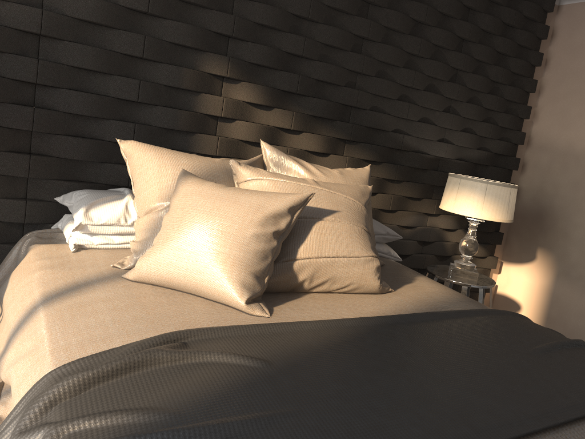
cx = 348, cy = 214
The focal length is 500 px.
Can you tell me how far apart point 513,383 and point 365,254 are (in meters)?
0.72

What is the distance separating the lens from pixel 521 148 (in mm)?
4019

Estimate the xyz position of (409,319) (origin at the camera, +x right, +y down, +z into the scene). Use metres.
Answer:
(0.21, 0.35, 1.68)

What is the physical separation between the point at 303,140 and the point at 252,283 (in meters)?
1.45

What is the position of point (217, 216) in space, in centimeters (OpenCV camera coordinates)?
(-42, 1, 160)

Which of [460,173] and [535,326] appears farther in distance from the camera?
[460,173]

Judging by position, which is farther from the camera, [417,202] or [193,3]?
[417,202]

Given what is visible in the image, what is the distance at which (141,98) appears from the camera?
7.61 feet

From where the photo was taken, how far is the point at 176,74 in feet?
7.82

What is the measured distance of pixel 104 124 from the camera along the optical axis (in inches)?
89.8

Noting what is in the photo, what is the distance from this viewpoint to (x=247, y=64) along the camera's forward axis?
8.46ft

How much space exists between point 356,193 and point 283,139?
89 cm

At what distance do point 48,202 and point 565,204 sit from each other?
331 cm

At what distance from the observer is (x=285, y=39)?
266 centimetres

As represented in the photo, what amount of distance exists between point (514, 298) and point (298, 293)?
2729 millimetres

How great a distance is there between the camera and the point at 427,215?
3.54 meters

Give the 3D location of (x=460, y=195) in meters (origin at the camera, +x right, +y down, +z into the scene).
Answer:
(0.68, -0.12, 3.02)

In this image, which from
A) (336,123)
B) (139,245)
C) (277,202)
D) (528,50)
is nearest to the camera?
(277,202)

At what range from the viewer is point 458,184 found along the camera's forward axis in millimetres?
3037

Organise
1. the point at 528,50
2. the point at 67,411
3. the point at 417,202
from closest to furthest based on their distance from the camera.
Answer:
1. the point at 67,411
2. the point at 417,202
3. the point at 528,50

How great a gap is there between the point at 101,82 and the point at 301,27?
3.48 ft

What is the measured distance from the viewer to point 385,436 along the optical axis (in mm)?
1006

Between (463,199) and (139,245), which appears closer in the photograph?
(139,245)
